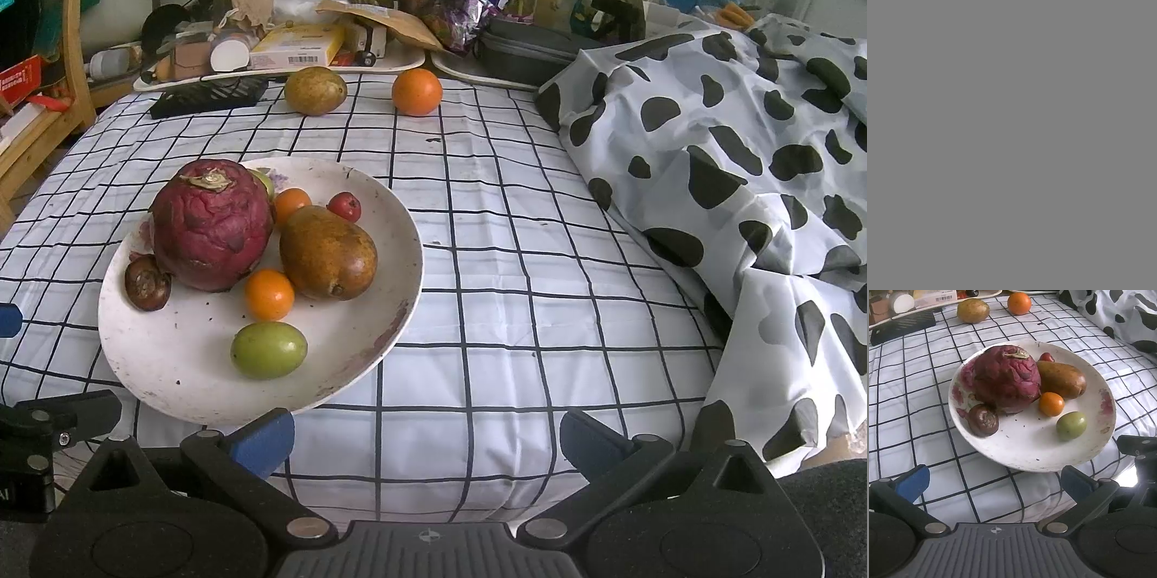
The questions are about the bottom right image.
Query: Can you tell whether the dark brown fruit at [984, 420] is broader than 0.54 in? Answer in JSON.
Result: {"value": true}
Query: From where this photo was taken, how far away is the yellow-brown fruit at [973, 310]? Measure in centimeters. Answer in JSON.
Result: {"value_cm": 34.9}
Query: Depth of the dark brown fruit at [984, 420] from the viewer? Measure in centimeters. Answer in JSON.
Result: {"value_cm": 21.1}
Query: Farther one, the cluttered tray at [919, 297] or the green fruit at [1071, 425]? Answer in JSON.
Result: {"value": "cluttered tray"}
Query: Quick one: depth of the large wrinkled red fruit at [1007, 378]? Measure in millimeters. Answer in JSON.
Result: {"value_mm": 196}
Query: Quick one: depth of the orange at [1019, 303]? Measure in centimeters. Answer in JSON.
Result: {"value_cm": 37.8}
